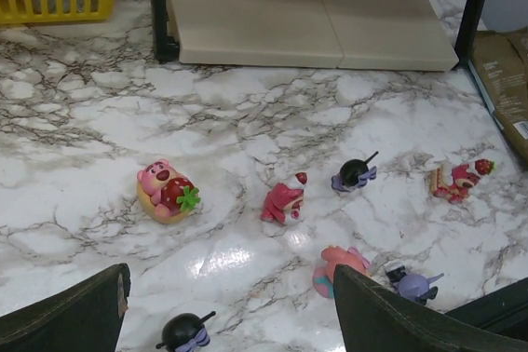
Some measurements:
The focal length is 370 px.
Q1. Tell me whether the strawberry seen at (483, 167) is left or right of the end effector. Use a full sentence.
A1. To center on the strawberry seen at (483, 167), the arm must translate right.

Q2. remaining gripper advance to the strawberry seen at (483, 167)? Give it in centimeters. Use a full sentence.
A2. Measured along the approach axis, the fingertips are short of the strawberry seen at (483, 167) by 27.3 centimeters.

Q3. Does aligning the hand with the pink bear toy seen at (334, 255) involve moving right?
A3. yep

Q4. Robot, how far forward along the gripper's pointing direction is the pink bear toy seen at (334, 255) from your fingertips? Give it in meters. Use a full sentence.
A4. Moving straight along its axis, the tool tip reaches the level of the pink bear toy seen at (334, 255) after 0.137 meters.

